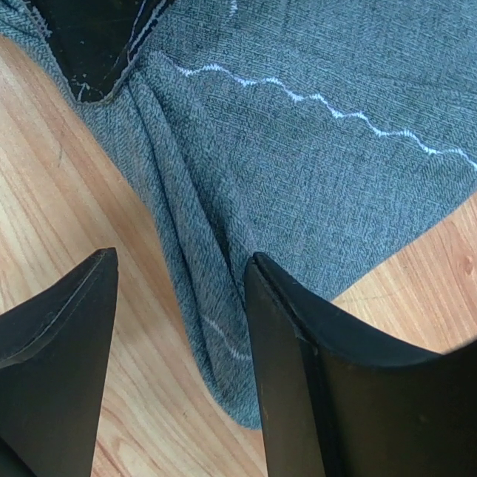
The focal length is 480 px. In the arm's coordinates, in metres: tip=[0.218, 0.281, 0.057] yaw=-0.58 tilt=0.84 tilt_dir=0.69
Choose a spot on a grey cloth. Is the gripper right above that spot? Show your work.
Grey cloth: pixel (352, 72)
Where the gripper would land: (156, 250)
Error right in the picture ≈ 0.090 m
Error up in the picture ≈ 0.070 m
Picture right, in the arm's axes = (cos(yaw), sin(yaw)) = (cos(-0.58), sin(-0.58)) = (0.836, -0.548)
Picture up, in the arm's axes = (-sin(yaw), cos(yaw)) = (0.548, 0.836)
Move = error right · picture right + error up · picture up = 0.090 · (0.836, -0.548) + 0.070 · (0.548, 0.836) = (0.114, 0.009) m
Target = tip + move = (0.218, 0.281) + (0.114, 0.009) = (0.332, 0.290) m
Length of the move = √(0.114² + 0.009²) = 0.114 m
Lined up (within 0.02 m)? 0.114 ≥ 0.02, so no
